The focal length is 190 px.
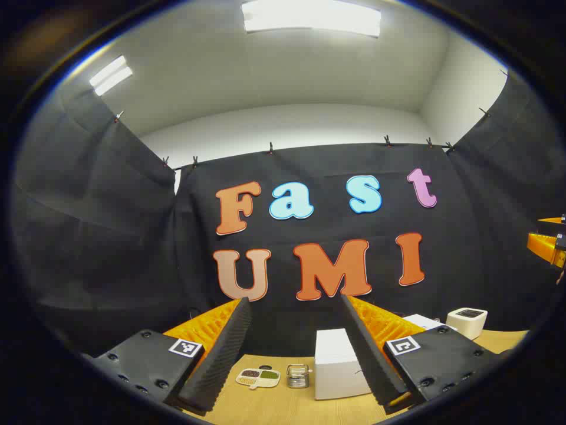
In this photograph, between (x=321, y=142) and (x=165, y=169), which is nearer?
(x=165, y=169)

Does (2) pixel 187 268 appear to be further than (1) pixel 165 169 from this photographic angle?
No

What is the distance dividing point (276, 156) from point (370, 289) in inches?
38.89

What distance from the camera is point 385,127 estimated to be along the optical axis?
1648mm

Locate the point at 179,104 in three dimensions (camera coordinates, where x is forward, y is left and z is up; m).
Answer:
(1.681, 1.277, 1.497)

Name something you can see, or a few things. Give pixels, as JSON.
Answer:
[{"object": "small divided food tray", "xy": [257, 378]}, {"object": "small wire rack", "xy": [298, 376]}, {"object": "wooden counter", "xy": [266, 407]}, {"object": "plain white box", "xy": [335, 363]}]

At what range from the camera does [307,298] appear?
0.78 meters

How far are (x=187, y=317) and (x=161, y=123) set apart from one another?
2.60m

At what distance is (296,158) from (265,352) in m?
1.28

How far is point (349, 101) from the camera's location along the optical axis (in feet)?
5.86

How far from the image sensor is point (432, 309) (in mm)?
567

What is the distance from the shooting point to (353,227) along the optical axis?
861mm

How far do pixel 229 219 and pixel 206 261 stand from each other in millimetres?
293

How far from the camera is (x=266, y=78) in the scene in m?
1.51

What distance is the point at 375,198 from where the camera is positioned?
0.90 metres

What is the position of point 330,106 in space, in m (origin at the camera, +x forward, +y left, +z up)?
(1.822, -0.539, 1.400)

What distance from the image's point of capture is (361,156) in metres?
1.03

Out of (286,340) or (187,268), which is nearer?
(286,340)
